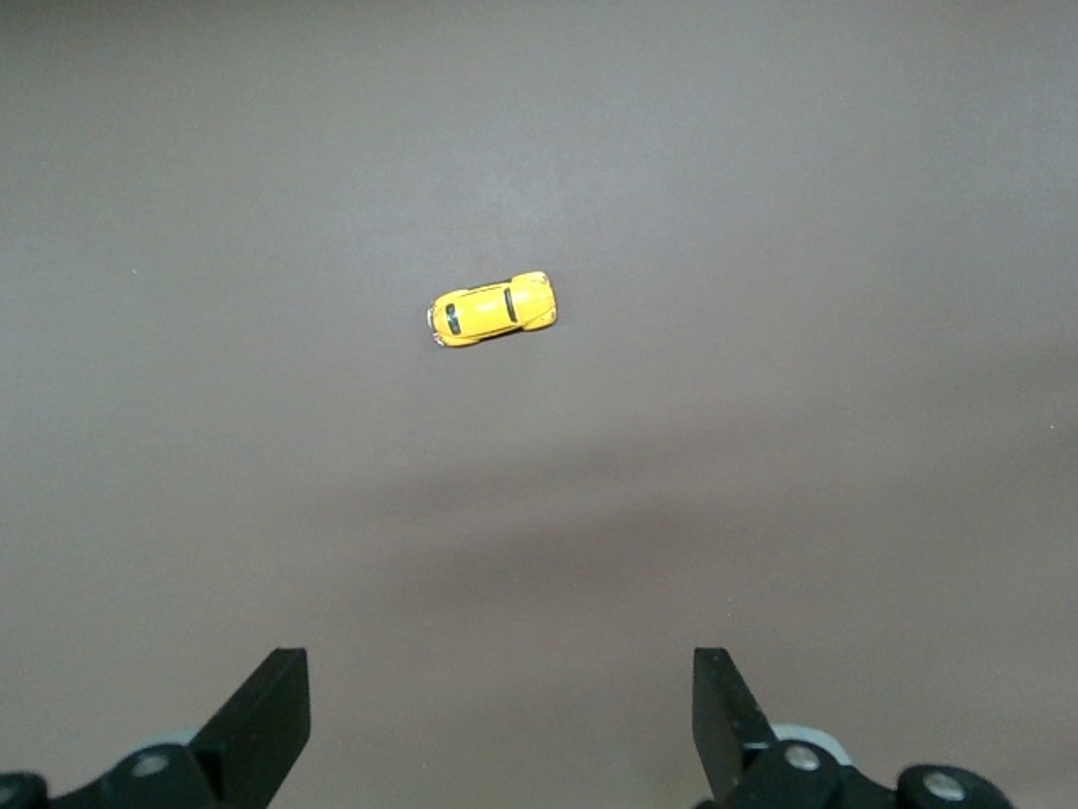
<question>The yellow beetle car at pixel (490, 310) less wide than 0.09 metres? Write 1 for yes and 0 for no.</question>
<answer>1</answer>
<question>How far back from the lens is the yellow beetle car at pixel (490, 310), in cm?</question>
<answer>About 55.4 centimetres.</answer>
